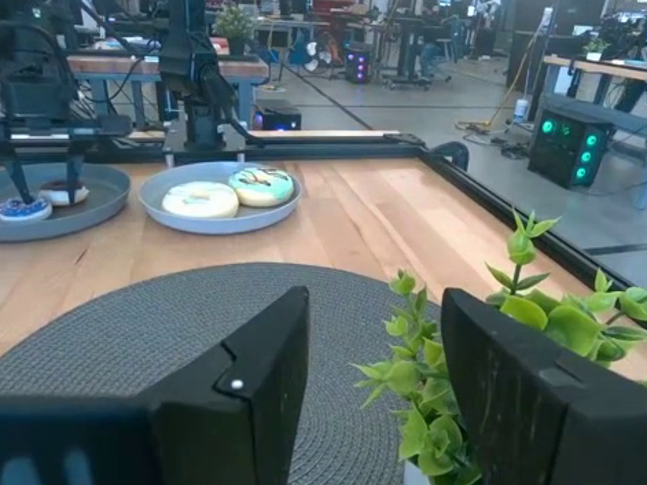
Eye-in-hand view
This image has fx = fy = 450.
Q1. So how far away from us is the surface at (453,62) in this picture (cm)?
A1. 436.3cm

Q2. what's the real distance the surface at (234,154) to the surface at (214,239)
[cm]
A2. 27.3cm

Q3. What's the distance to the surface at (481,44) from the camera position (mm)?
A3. 4273mm

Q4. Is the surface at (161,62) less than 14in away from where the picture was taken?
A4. No

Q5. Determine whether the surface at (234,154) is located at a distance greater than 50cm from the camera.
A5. Yes

